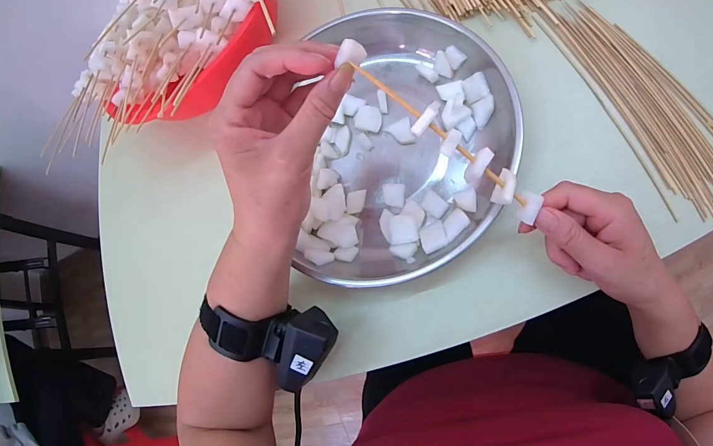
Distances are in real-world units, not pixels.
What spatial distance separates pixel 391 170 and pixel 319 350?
16.5 centimetres

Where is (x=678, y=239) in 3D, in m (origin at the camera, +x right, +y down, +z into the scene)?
(0.274, 0.022, 0.248)

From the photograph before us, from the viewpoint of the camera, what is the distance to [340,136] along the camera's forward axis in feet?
1.138

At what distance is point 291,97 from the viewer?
24.9 cm

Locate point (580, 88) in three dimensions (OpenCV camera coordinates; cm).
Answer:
(20.2, -12.2, 29.5)

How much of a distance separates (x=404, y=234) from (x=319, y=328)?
10.4 cm

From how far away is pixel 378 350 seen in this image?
1.028 ft

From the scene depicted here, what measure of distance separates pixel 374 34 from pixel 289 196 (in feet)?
0.681

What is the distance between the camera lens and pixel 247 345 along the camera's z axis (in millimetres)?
257

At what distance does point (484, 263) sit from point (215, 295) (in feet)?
0.677

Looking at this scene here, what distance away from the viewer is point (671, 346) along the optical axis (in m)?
0.220

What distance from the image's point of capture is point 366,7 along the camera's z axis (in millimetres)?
375

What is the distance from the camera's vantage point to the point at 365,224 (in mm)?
345

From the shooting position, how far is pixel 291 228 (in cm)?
23.7

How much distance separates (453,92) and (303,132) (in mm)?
173

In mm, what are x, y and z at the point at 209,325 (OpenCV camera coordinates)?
(-107, 74, 258)

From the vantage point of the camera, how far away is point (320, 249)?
0.319 meters

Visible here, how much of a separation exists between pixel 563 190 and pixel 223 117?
21.6 cm
